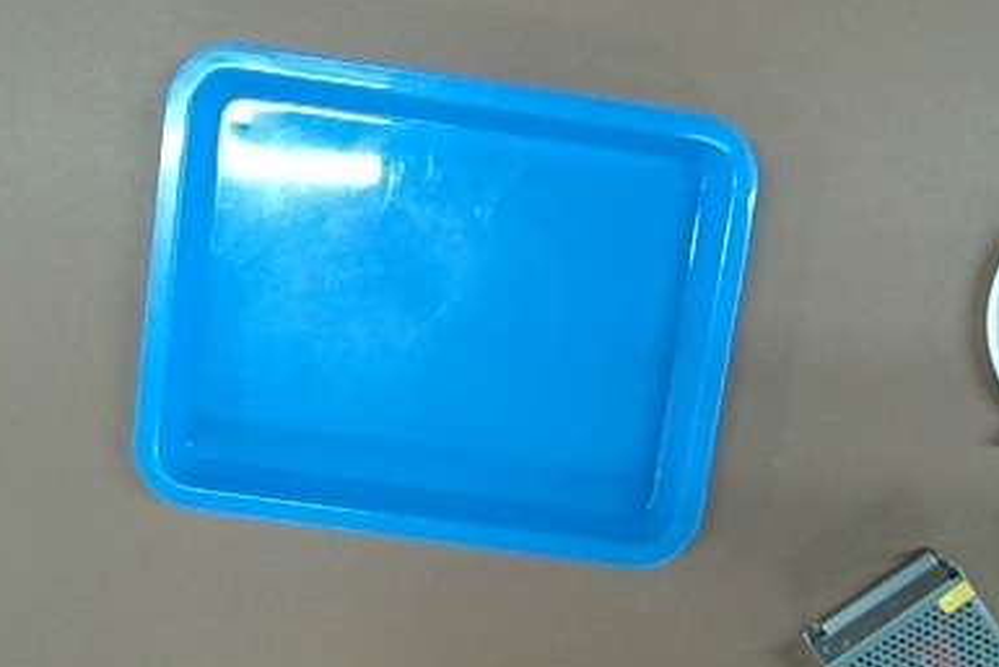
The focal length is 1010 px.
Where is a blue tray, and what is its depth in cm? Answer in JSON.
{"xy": [442, 310], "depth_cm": 60.0}
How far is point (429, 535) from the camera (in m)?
0.59
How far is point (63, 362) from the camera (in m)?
0.60
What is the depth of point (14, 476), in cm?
60.4
